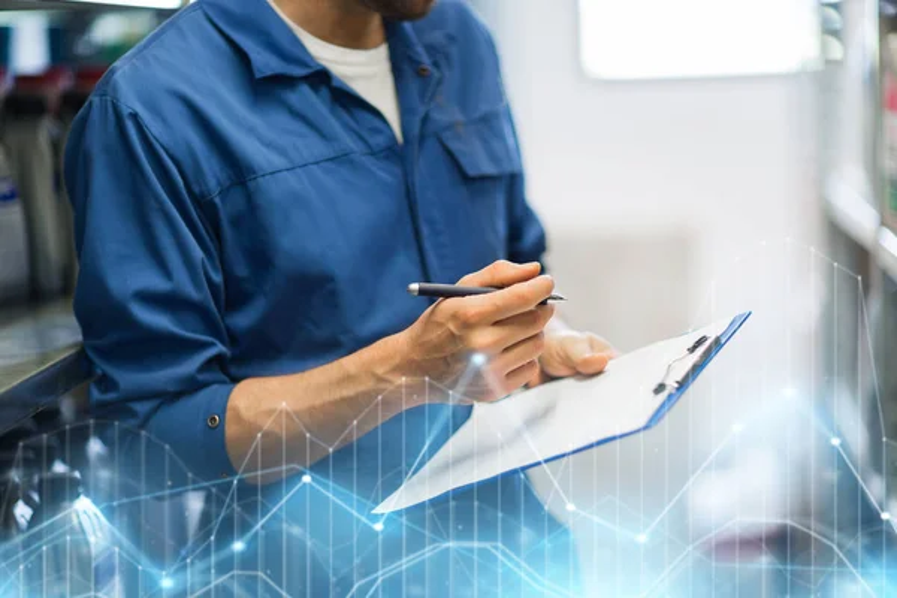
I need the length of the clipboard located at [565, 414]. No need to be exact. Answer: Approx. 1 foot.
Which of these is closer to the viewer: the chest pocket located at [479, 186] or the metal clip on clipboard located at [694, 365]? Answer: The metal clip on clipboard.
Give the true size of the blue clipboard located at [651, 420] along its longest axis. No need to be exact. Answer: Approx. 1 foot.
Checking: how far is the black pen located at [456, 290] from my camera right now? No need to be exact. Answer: Approx. 5 feet.
